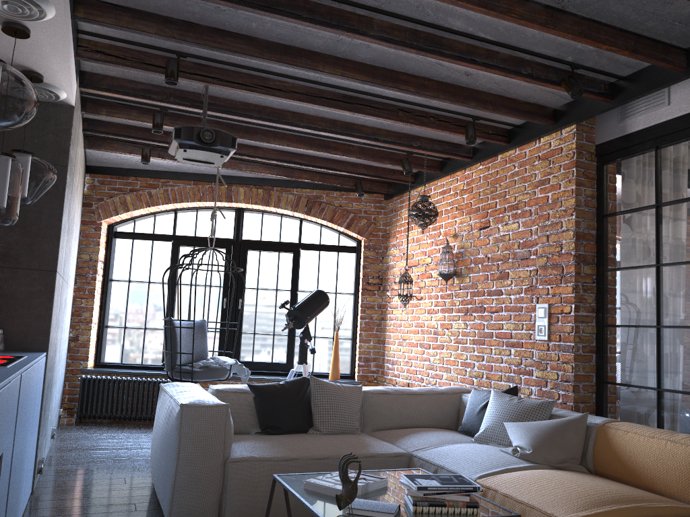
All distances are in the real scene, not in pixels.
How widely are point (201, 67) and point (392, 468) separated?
2.76 m

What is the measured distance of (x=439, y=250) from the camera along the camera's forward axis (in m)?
5.67

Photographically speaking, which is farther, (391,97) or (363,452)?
(391,97)

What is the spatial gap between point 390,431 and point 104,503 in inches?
72.6

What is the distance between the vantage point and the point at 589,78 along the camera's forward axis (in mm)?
3729

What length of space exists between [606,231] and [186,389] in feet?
9.67

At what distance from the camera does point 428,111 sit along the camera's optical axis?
4.47 meters

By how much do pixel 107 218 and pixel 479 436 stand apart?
470 centimetres

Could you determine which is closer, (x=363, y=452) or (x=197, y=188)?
(x=363, y=452)

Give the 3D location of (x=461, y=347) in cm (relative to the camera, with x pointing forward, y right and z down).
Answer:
(518, 101, 74)

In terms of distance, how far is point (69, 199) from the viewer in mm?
4187

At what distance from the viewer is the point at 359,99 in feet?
14.0

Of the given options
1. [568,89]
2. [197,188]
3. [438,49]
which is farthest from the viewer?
[197,188]

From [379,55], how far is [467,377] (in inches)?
110

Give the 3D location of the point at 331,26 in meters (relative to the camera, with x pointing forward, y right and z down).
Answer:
(3.07, -0.07, -1.21)

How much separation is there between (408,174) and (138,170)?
3.10 m

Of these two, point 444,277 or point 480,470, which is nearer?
point 480,470

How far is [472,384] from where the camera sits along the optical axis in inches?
196

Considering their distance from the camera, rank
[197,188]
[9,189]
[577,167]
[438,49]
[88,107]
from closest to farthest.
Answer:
[9,189] → [438,49] → [577,167] → [88,107] → [197,188]

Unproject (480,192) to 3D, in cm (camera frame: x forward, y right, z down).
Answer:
(514, 117, -60)

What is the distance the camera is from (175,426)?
3.13 meters

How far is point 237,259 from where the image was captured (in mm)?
6881

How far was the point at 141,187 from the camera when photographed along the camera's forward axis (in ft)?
21.8
